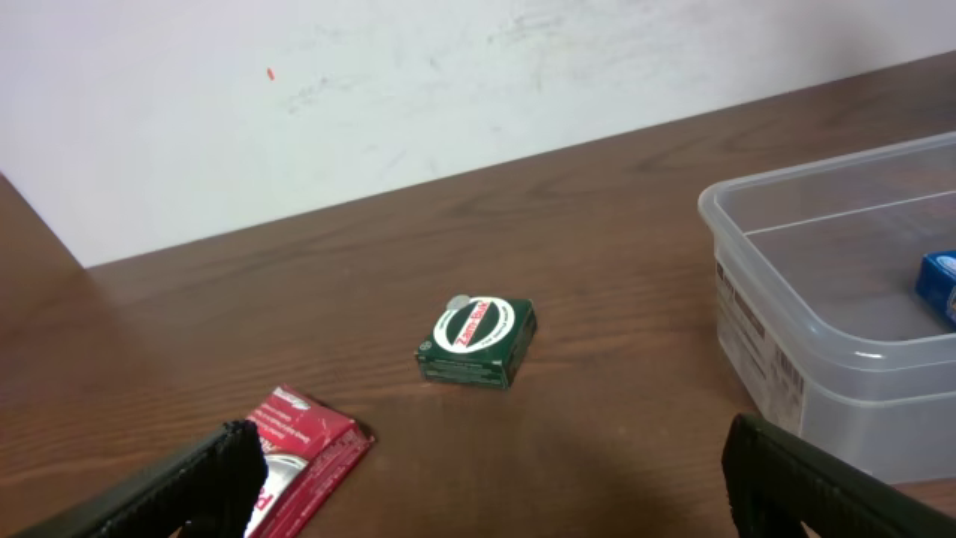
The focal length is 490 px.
measured fingertip distance to the small green box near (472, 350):
21.6 cm
end effector to the red packet axial:
12.9 cm
L/R of the container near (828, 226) w.r.t. gripper:
Right
fingertip plane to the blue carton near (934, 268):
16.4 cm
the red packet left or right of hand:
Left
the blue carton lateral offset from jaws:
24.6 cm right
